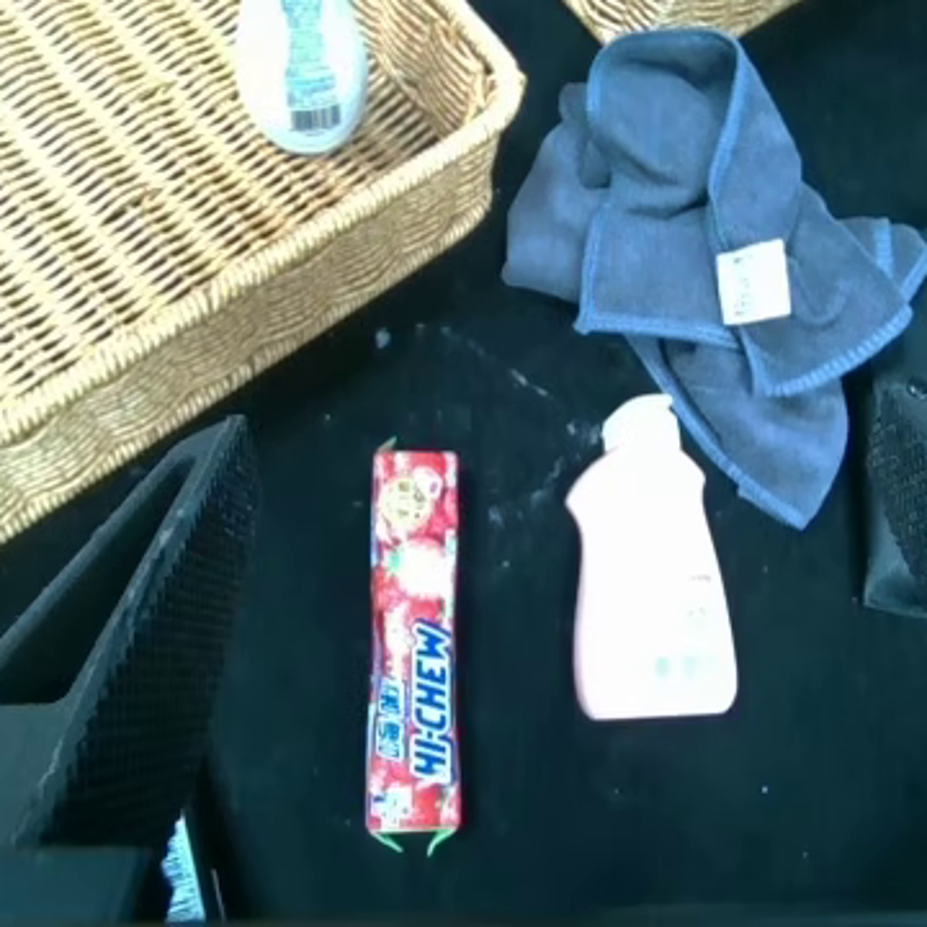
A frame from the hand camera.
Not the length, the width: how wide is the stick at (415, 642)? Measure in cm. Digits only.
2.7
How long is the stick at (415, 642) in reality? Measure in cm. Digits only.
12.5
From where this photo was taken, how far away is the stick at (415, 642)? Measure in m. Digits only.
0.275
